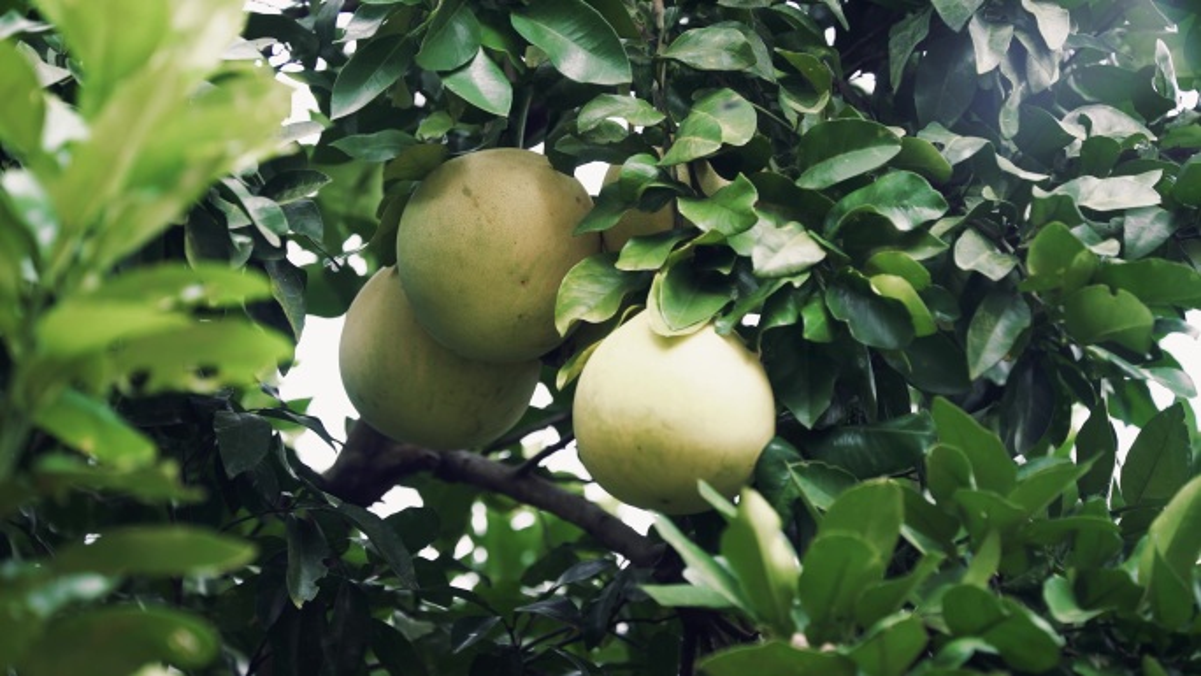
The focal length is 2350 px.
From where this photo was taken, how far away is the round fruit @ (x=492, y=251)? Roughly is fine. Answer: ~5 feet
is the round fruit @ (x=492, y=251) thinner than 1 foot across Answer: yes
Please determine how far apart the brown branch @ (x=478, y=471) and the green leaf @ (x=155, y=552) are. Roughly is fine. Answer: ~3 feet
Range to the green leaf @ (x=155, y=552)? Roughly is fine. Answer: ~3 feet
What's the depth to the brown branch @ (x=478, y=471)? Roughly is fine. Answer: ~6 feet
